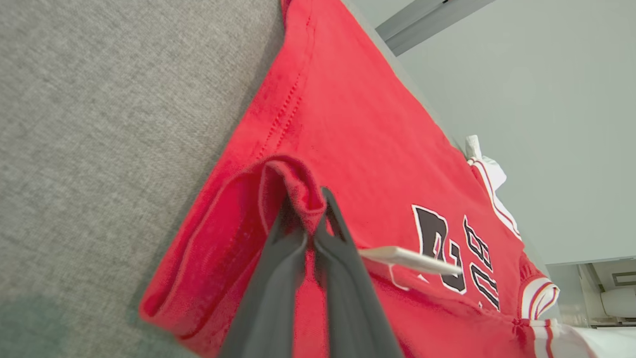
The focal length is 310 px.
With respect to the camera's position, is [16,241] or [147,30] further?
[147,30]

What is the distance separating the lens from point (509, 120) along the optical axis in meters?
0.68

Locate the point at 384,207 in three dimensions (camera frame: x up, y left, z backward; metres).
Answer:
(-0.017, -0.041, -0.192)

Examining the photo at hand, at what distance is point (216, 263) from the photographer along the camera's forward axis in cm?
10.8

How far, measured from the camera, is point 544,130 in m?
0.68

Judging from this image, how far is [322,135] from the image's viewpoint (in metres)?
0.17

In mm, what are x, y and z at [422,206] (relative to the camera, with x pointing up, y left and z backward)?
(-20, -75, -227)

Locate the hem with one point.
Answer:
(288, 178)

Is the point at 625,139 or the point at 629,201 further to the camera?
the point at 629,201

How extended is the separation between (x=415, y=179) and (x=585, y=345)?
0.18 meters

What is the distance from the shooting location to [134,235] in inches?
3.75

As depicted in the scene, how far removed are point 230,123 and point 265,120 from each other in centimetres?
1.5

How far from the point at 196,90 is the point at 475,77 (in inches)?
25.04

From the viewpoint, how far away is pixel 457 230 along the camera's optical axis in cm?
26.3

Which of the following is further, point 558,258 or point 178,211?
point 558,258

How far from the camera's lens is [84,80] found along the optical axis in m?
0.10

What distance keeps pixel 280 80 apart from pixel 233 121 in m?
0.03

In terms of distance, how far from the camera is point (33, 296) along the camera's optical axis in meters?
0.07
